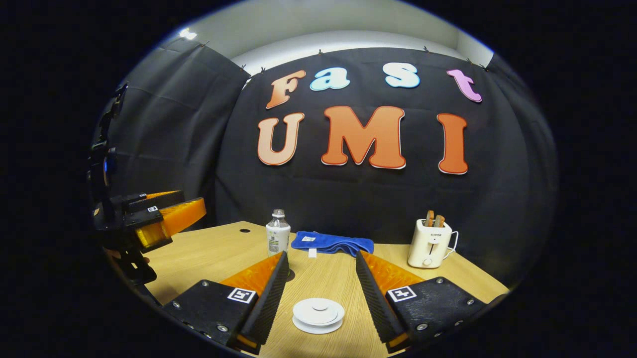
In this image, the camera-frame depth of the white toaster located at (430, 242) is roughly 34 cm.
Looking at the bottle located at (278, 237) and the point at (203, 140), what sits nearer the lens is the bottle located at (278, 237).
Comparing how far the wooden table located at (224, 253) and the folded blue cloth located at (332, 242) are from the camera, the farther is the folded blue cloth.
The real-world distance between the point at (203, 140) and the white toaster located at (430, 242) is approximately 128 cm.
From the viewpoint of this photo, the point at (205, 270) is 30 cm away.
